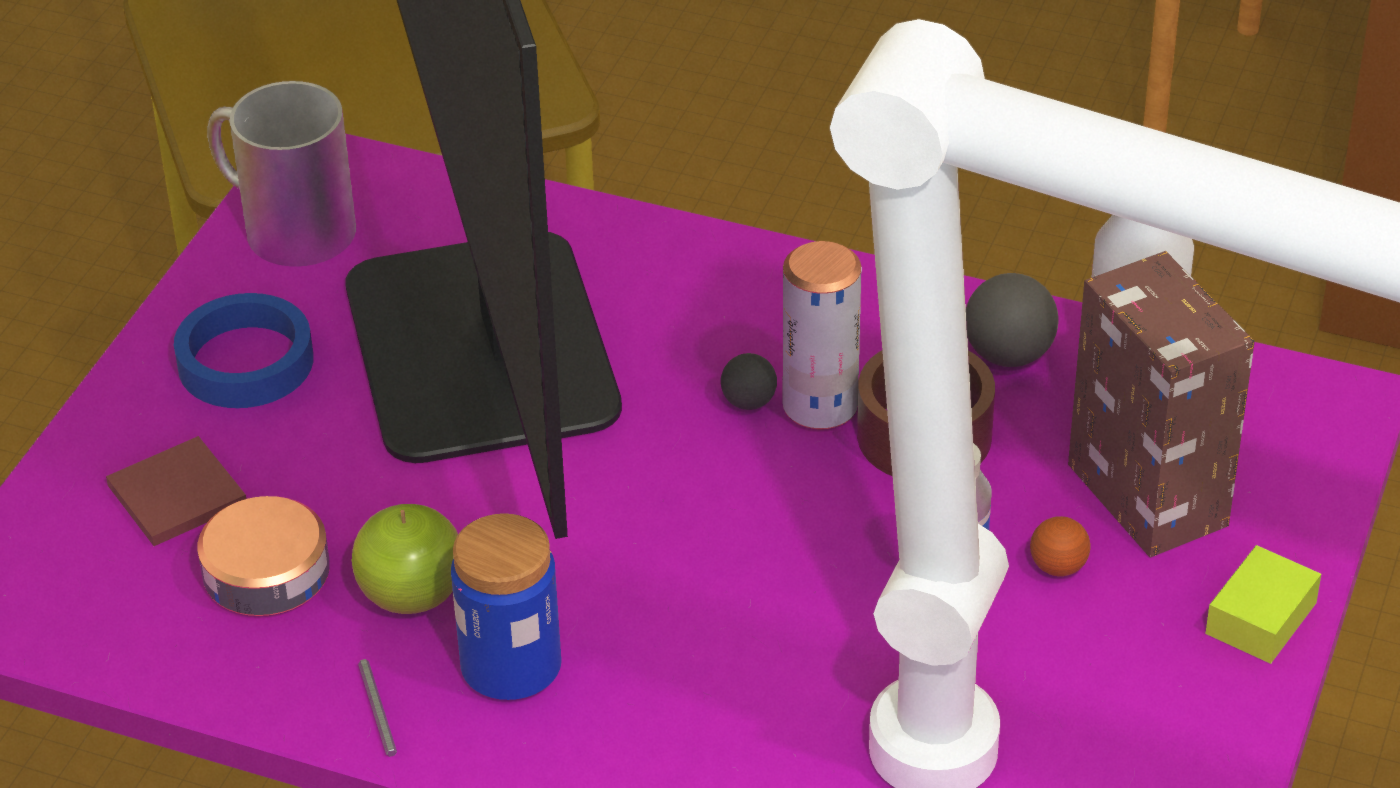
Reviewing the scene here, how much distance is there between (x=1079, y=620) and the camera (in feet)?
6.67

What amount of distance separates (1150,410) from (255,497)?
0.60 metres

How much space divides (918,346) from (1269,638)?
422 mm

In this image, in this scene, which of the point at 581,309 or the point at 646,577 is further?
the point at 581,309

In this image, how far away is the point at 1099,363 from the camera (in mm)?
2048

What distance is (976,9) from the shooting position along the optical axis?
163.28 inches

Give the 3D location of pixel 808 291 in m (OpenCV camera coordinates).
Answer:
(0.073, -0.069, 2.084)

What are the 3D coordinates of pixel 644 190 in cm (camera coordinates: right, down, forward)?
(-6.9, -25.4, 387.6)

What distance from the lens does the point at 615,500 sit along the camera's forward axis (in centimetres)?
212.4

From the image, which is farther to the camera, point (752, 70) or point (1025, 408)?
point (752, 70)

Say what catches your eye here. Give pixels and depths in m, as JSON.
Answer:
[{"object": "monitor", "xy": [440, 292], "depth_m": 2.273}]

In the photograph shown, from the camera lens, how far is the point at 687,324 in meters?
2.26

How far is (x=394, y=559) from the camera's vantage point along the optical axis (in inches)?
78.88

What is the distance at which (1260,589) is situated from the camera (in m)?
2.01

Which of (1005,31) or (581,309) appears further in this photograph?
(1005,31)

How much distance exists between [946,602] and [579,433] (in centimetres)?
43.7

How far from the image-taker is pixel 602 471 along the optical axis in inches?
84.47

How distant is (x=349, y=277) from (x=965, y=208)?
1666 millimetres
